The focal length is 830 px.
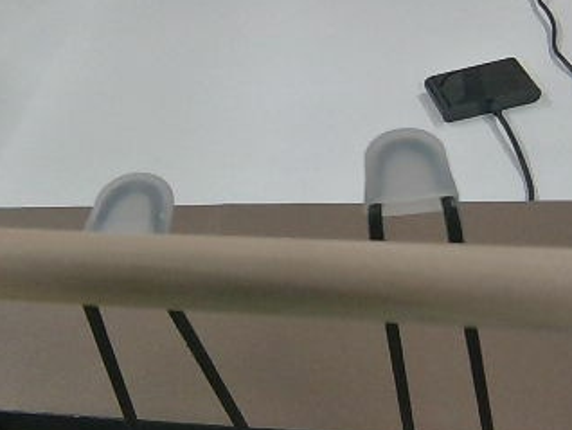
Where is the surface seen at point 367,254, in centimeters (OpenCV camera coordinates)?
(1.4, 0.7, 14.8)

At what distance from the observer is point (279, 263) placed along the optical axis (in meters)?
0.149

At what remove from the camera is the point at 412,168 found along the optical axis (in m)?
0.189

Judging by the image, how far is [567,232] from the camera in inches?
14.81

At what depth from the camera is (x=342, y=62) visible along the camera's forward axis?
68.0cm

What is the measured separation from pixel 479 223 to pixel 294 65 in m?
0.337

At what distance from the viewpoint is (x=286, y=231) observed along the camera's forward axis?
0.402 m

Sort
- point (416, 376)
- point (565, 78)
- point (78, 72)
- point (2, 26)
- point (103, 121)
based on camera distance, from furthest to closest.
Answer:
1. point (2, 26)
2. point (78, 72)
3. point (103, 121)
4. point (565, 78)
5. point (416, 376)

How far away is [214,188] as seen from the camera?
592 mm

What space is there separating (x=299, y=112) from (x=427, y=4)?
0.179 m

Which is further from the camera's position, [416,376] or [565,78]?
[565,78]

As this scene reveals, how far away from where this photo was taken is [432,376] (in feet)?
1.099

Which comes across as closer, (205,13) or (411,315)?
(411,315)

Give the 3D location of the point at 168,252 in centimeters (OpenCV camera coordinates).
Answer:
(-2.2, 0.7, 15.5)

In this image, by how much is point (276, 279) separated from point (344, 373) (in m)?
0.201

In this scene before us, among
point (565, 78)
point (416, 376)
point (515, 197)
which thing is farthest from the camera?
point (565, 78)

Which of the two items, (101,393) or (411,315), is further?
(101,393)

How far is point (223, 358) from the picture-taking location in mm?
355

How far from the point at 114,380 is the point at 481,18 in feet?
1.845

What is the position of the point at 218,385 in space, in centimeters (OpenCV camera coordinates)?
(-1.8, 4.4, 22.3)

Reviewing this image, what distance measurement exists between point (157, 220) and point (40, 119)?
53.0 centimetres

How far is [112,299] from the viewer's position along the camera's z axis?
0.158m

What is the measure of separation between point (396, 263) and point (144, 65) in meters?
0.608
